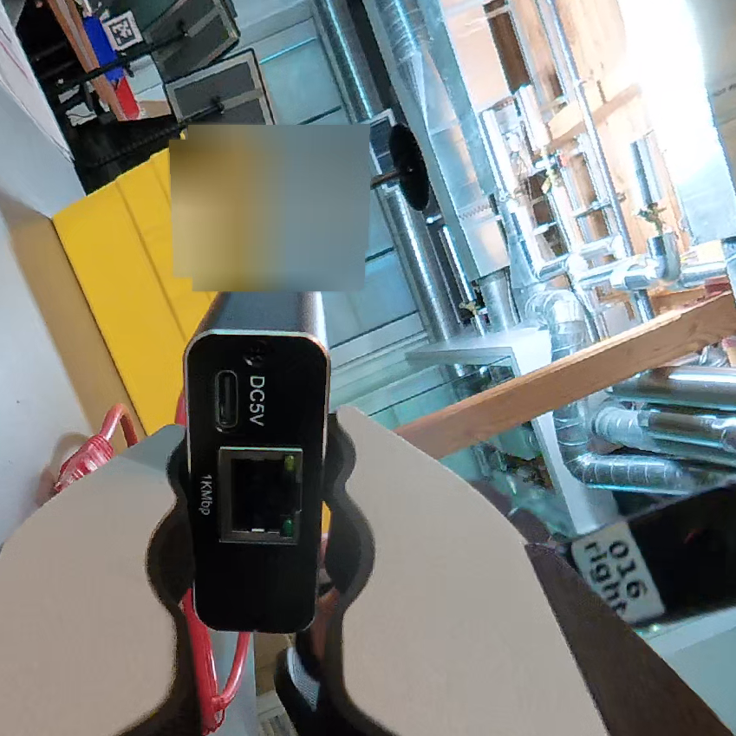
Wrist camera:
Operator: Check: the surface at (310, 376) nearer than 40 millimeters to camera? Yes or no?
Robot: No.
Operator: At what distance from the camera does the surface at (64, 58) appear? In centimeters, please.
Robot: 354.7
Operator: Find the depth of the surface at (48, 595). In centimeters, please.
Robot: 7.8
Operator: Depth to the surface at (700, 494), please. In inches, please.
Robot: 11.0
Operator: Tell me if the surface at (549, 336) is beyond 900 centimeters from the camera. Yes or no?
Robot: No.
